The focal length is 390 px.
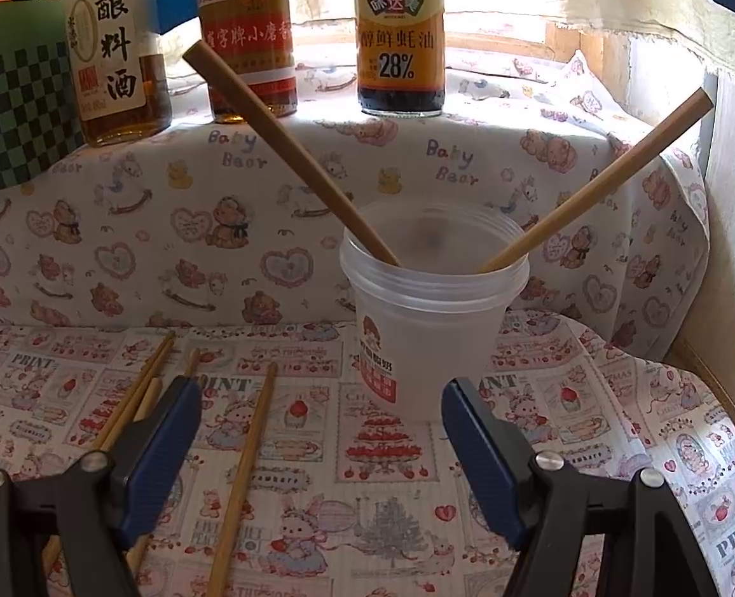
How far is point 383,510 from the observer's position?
172 mm

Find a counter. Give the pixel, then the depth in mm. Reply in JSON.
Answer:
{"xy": [389, 536], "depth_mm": 161}

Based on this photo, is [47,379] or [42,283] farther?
[42,283]

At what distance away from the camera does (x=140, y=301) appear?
0.876 feet

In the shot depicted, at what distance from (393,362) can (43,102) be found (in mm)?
290

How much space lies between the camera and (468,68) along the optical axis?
0.304 m

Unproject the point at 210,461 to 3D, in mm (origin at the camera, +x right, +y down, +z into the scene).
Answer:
(-84, 92, 189)

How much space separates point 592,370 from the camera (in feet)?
0.763

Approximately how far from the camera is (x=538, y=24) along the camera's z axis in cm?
31.6

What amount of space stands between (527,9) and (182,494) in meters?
0.405

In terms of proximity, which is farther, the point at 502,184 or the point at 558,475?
the point at 502,184

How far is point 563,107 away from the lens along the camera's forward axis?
0.887ft

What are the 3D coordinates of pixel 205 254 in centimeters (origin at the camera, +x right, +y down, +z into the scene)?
(-11.1, -3.0, 24.9)

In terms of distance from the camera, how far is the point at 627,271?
297 millimetres

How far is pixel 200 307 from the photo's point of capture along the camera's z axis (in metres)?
0.276

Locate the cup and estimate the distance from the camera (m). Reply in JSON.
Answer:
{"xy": [430, 333], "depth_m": 0.174}

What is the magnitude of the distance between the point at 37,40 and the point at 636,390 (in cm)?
49.0

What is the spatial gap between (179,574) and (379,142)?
0.256 metres

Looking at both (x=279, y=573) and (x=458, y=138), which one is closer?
(x=279, y=573)
